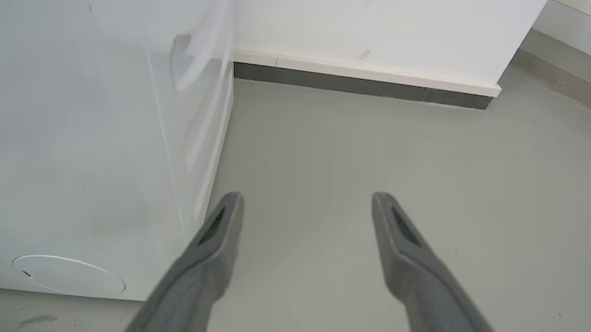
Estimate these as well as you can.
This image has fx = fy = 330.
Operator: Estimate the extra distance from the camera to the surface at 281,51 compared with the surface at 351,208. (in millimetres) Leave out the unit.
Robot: 213
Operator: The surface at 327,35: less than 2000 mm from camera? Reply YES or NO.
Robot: YES
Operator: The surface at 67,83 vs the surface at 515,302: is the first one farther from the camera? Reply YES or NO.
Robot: NO
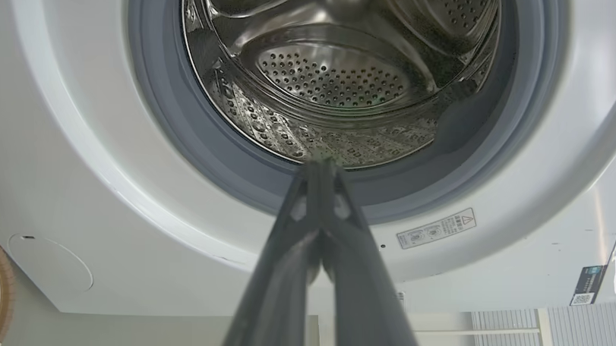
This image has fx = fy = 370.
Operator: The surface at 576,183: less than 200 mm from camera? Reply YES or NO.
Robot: NO
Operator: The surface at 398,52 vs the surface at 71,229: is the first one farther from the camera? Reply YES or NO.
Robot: YES
